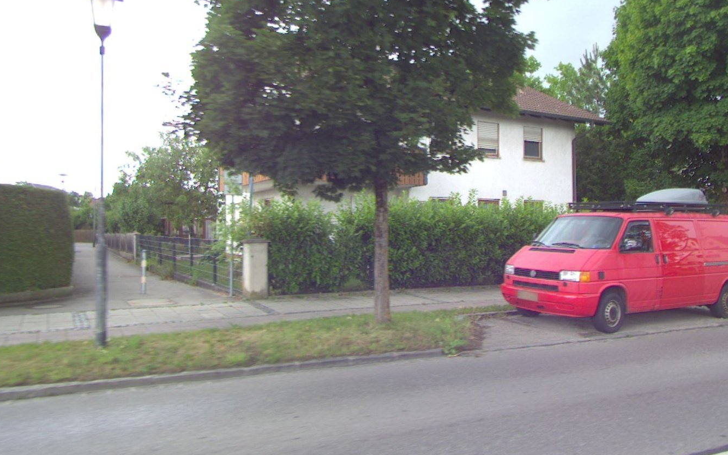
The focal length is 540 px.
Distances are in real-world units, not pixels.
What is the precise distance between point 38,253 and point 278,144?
6919 millimetres

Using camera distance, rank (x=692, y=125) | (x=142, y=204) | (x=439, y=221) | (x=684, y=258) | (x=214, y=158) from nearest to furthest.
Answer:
(x=214, y=158) < (x=684, y=258) < (x=439, y=221) < (x=692, y=125) < (x=142, y=204)

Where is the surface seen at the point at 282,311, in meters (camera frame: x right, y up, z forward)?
(-1.38, -1.36, 9.00)

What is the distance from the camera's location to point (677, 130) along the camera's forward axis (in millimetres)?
20356

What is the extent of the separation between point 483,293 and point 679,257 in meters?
3.79

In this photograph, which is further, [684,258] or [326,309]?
[684,258]

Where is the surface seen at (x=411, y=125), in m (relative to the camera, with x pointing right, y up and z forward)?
(0.62, 1.28, 7.02)

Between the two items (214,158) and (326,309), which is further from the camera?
(326,309)

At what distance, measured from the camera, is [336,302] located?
32.9 feet

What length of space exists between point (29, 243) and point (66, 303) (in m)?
2.20

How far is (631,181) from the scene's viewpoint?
23.8 meters

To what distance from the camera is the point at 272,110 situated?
5.92 m

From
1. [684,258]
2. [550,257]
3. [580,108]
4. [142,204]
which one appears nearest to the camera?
[550,257]

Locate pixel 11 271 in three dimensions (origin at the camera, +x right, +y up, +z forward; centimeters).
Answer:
(-686, -82, 1012)

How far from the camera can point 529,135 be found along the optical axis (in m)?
21.5

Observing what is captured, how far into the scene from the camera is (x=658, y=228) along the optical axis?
31.0ft

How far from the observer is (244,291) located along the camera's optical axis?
420 inches

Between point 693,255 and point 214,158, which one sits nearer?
point 214,158

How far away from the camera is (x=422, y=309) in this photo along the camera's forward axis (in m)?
9.15

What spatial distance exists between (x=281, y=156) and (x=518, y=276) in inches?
188

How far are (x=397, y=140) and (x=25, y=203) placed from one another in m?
7.91

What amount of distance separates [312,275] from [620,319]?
5.95m

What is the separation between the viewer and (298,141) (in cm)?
677
